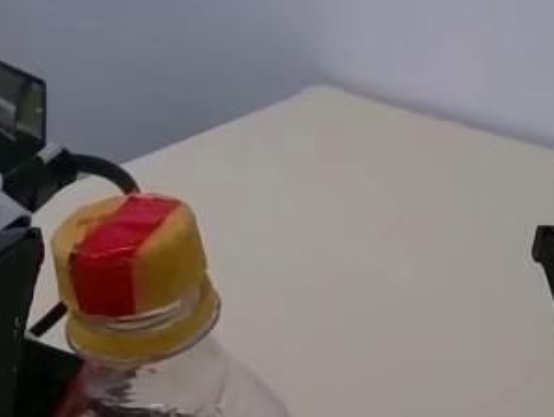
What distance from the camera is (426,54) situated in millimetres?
818

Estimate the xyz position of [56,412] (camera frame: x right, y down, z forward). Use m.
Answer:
(-0.054, 0.050, 0.178)

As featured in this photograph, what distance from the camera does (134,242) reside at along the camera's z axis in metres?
0.138

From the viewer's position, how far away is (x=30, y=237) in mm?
99

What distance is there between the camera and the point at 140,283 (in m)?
0.138

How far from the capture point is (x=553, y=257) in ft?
0.342

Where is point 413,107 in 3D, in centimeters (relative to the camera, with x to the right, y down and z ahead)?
(15.4, -11.6, 84.6)

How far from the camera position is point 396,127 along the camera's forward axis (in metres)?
0.792

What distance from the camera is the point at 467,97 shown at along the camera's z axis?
2.621 feet

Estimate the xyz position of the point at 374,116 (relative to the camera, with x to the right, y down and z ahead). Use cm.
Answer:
(10.7, -10.2, 82.1)

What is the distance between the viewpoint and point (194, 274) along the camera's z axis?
146mm

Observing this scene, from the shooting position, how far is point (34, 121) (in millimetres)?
866
